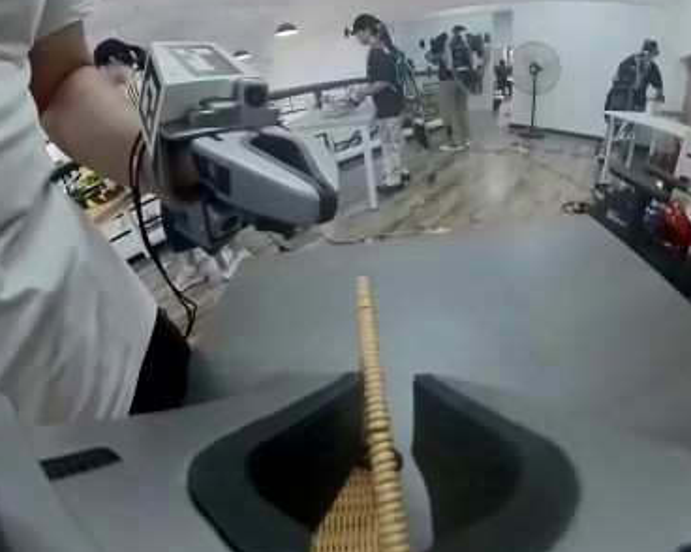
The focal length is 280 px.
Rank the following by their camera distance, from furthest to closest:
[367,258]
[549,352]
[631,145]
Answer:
1. [631,145]
2. [367,258]
3. [549,352]

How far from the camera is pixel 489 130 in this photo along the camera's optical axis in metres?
4.031

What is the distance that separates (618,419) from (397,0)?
6387 mm

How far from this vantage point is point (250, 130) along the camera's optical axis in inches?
7.90

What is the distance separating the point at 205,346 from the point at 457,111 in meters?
4.023

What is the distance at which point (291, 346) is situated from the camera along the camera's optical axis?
0.406 m

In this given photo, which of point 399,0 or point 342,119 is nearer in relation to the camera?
point 342,119

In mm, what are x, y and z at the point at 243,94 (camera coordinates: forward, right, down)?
(194, -86, -141)

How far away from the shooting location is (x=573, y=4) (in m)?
2.115

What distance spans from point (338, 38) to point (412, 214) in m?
5.072

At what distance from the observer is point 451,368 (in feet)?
1.068

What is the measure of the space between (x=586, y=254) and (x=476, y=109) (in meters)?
5.489

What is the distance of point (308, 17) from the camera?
15.194ft

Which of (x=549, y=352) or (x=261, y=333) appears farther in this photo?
(x=261, y=333)

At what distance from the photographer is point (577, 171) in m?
2.341

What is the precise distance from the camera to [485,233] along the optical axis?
1.724ft

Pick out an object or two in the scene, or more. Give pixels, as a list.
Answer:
- lid (363,517)

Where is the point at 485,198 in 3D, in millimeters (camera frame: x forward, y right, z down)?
(2238, 1238, -681)
